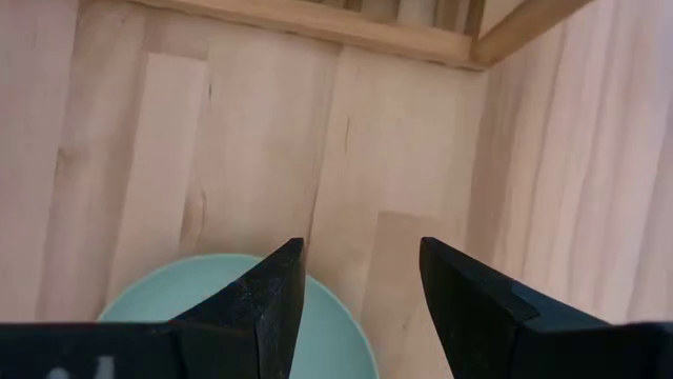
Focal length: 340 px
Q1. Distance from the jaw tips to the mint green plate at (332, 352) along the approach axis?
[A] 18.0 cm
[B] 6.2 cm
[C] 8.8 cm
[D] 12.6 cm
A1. C

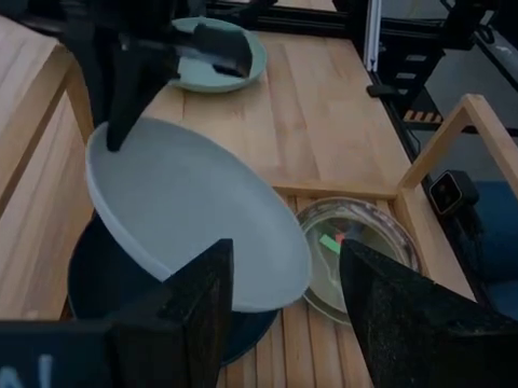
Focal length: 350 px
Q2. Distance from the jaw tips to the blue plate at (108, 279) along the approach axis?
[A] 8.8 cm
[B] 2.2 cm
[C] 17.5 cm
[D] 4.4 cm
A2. C

